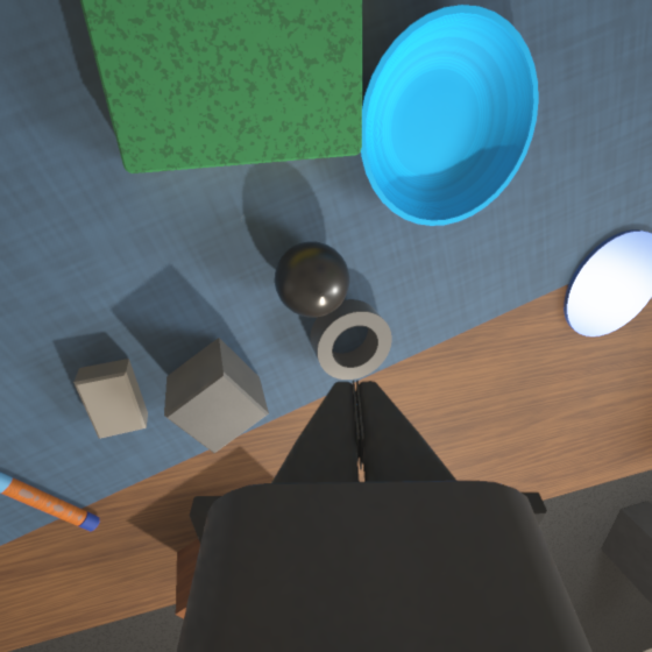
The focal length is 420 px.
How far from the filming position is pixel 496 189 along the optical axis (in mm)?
246

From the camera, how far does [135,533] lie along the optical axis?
321 mm

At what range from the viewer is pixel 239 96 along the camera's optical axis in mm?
183

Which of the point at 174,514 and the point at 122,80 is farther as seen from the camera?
the point at 174,514

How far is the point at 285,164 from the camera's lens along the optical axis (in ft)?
0.74

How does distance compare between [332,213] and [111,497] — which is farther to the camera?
[111,497]

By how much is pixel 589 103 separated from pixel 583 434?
1.043 feet

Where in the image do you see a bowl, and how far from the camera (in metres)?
(448, 115), 0.235 metres

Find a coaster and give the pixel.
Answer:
[610,284]

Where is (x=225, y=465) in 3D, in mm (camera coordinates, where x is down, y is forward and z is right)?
(104, 314, -75)

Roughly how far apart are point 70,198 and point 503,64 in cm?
23.2

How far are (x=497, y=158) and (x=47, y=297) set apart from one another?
10.39 inches

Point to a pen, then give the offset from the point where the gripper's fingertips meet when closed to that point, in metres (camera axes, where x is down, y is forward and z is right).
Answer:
[47, 503], offset (0.091, 0.125, -0.193)

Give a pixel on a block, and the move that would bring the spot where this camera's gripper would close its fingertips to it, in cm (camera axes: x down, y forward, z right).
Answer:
(214,396), offset (1.4, 8.3, -7.2)

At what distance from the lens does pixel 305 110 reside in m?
0.19

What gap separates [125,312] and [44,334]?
0.143 ft

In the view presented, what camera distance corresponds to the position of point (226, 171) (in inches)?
8.67

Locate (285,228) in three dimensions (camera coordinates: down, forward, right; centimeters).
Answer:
(-5.6, 24.3, -2.3)

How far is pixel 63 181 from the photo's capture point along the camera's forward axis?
20.2 centimetres

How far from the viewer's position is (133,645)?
175.6cm

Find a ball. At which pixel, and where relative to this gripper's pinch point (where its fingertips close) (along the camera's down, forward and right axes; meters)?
(312, 278), offset (-0.049, 0.068, -0.017)

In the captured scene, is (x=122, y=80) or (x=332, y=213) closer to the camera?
(x=122, y=80)

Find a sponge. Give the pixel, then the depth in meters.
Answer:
[228, 79], 0.179 meters
